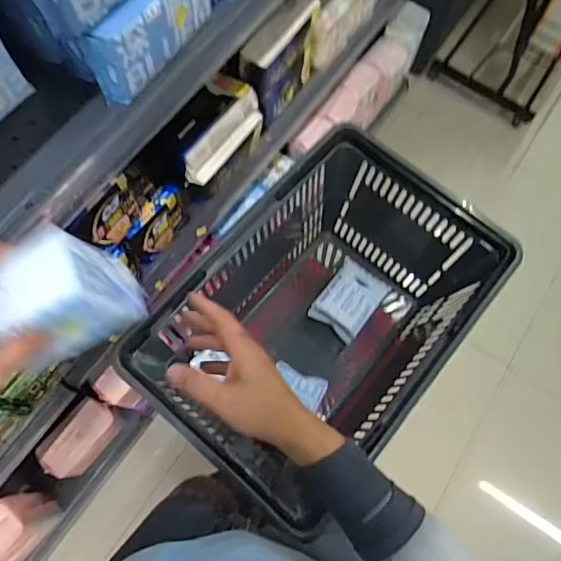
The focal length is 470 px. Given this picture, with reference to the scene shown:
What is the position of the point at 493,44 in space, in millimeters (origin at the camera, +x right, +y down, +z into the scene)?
(694, -769, 1517)

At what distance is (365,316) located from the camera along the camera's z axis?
0.77m

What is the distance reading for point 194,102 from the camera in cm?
73.5

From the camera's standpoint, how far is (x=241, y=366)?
1.211 ft

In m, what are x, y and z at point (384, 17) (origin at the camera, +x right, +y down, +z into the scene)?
(0.231, -0.585, 1.039)

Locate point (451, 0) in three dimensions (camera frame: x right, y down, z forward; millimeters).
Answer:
(529, -866, 1444)

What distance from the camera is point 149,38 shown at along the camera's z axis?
466mm

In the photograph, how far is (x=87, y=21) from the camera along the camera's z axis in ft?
1.36

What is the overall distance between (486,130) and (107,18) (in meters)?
1.36

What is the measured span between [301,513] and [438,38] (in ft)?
5.10

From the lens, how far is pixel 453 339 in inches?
23.29

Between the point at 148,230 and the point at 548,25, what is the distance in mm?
1325

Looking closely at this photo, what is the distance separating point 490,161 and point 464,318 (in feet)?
3.56

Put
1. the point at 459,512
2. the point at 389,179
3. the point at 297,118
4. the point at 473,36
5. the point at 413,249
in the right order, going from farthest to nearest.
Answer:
the point at 473,36 > the point at 459,512 > the point at 297,118 > the point at 413,249 > the point at 389,179

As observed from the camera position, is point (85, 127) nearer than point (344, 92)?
Yes

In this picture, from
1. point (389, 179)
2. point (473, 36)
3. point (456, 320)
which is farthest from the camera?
point (473, 36)

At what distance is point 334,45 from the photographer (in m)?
0.91

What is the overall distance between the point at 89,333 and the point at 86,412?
26.80 inches

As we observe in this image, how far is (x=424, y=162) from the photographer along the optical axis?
1.74m

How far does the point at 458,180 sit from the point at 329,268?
0.99 metres

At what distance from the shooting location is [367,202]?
75.2cm

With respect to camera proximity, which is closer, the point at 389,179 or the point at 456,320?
the point at 456,320

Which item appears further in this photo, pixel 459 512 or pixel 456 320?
pixel 459 512
